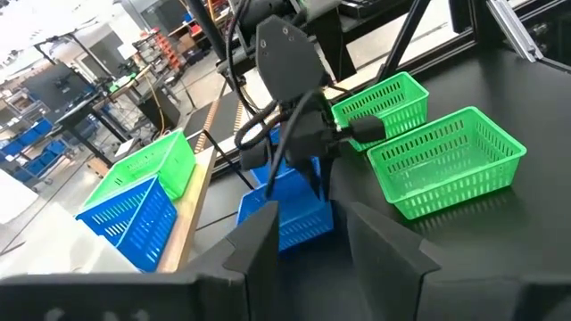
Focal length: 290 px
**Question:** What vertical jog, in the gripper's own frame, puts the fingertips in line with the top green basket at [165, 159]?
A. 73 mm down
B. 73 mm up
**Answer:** A.

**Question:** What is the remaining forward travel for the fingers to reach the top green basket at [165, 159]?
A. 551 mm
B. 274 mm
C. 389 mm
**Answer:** B.

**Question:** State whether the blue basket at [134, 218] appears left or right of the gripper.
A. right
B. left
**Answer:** B.

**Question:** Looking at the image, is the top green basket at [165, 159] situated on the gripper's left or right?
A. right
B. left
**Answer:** B.

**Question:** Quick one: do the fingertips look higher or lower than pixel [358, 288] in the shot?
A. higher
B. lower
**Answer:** A.

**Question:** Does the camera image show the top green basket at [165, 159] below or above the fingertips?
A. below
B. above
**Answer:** B.

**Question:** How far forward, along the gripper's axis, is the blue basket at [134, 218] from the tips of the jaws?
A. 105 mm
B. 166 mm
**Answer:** B.

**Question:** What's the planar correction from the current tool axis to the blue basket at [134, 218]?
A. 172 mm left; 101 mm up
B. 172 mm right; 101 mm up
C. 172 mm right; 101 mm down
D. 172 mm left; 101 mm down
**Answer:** D.

